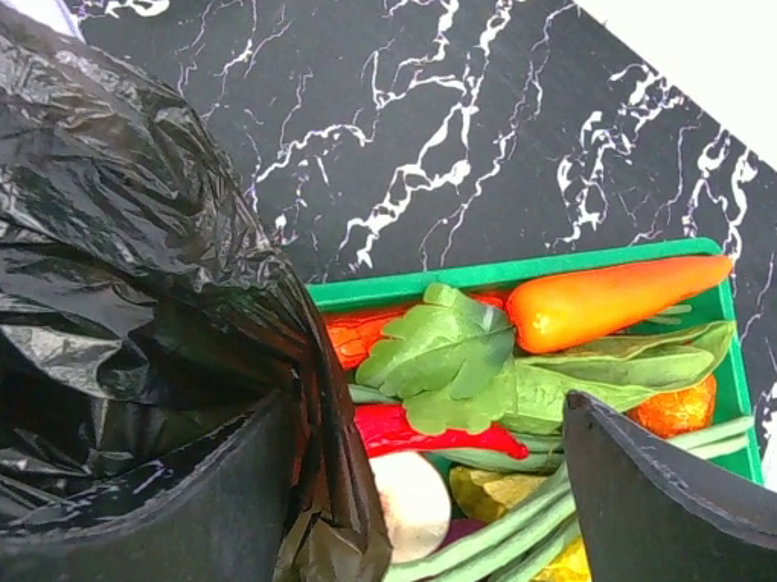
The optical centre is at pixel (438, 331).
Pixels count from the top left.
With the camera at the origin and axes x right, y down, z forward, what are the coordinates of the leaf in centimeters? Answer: (0.1, 1.8, 33.8)
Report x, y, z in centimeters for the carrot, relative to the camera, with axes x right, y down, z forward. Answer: (10.8, -1.7, 36.5)
